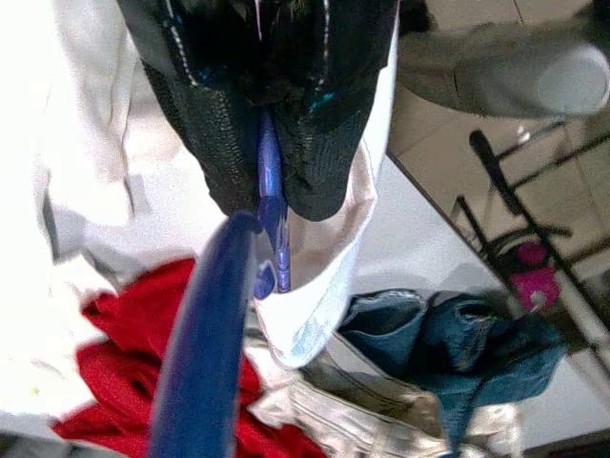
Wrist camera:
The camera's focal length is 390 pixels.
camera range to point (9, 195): 11.1 inches
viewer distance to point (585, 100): 14.5 inches
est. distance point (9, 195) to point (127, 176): 3.5 inches
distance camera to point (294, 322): 5.7 inches
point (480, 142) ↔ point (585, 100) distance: 29.2 inches
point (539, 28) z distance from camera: 15.2 inches
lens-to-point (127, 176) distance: 11.2 inches
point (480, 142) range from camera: 42.0 inches
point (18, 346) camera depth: 16.1 inches
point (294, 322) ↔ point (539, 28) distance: 16.4 inches
